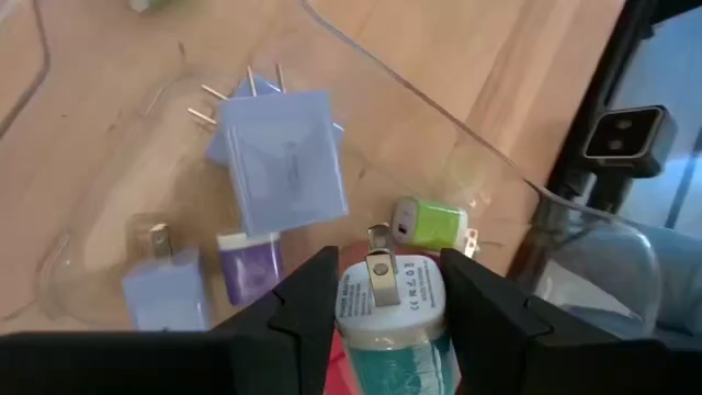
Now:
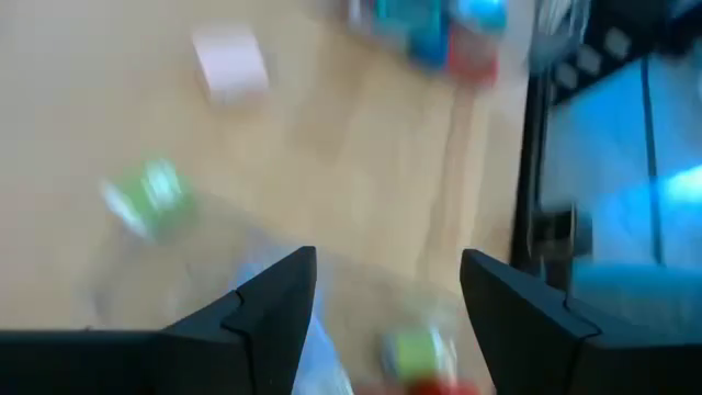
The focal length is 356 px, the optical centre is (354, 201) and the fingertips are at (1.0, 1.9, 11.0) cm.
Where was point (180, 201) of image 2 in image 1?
out of view
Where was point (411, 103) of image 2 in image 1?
out of view
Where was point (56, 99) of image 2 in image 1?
out of view
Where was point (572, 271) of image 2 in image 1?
[628, 190]
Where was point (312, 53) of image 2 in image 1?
out of view
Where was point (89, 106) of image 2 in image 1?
out of view
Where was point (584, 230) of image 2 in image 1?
[663, 144]
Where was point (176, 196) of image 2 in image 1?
out of view
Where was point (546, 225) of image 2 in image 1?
[613, 135]
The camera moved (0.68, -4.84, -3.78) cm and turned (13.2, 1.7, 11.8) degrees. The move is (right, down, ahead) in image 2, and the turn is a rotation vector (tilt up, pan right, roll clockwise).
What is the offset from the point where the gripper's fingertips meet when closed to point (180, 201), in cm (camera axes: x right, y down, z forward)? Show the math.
Same point in image 1: out of view, so can't triangulate
Depth ≈ 21.4 cm
Right of the camera = (x − centre x) × depth / focal length = (180 − 354) × 21.4 / 356 = -10.5 cm
Down from the camera = (y − centre y) × depth / focal length = (201 − 201) × 21.4 / 356 = 0.0 cm
Offset = (right, down, depth) − fingertips = (-10.5, 0.0, 21.4) − (1.0, 1.9, 11.0) = (-11.5, -1.9, 10.4) cm
Between the fingers? no
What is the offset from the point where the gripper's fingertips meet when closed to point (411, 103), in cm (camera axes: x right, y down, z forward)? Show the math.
Same point in image 1: out of view, so can't triangulate
Depth ≈ 33.9 cm
Right of the camera = (x − centre x) × depth / focal length = (411 − 354) × 33.9 / 356 = 5.4 cm
Down from the camera = (y − centre y) × depth / focal length = (103 − 201) × 33.9 / 356 = -9.3 cm
Offset = (right, down, depth) − fingertips = (5.4, -9.3, 33.9) − (1.0, 1.9, 11.0) = (4.4, -11.2, 22.9) cm
Between the fingers? no
